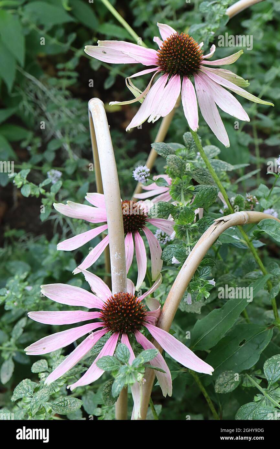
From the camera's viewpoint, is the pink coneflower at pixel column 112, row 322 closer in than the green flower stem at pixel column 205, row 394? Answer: Yes
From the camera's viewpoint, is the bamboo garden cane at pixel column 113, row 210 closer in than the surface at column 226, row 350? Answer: Yes
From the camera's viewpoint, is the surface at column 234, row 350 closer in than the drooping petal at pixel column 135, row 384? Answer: No
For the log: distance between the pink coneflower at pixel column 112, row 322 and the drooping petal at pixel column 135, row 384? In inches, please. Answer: 1.4
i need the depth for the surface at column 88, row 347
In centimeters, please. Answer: 32.6
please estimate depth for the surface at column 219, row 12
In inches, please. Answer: 18.4
